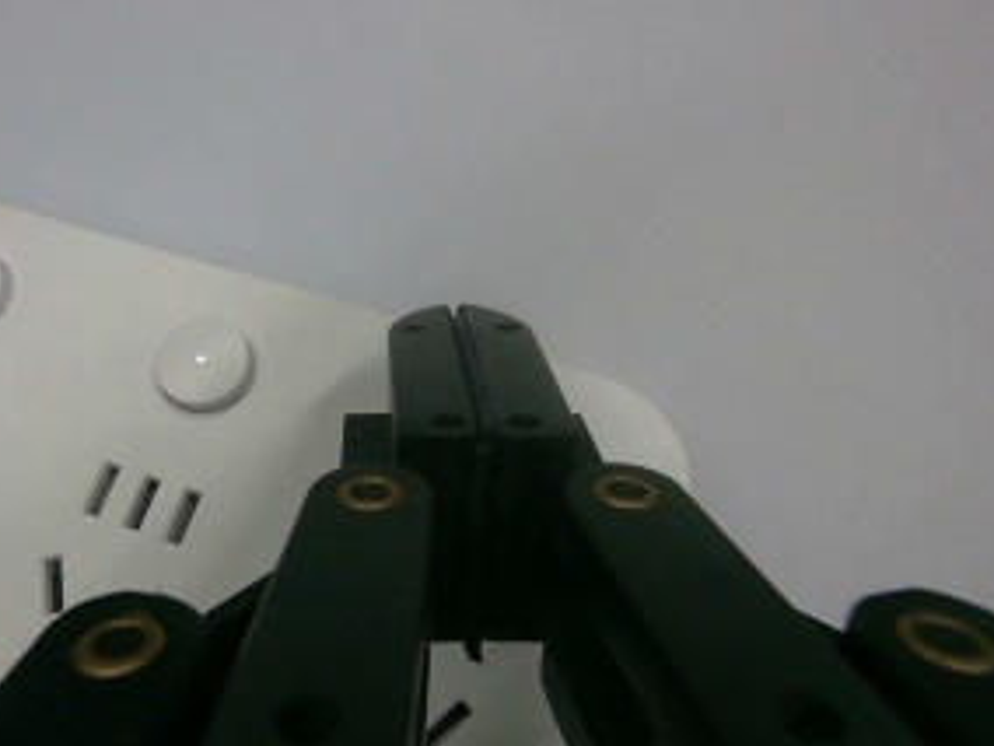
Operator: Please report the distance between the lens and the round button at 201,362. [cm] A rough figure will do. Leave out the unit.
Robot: 11
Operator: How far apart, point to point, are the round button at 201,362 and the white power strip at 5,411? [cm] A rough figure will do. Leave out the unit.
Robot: 3
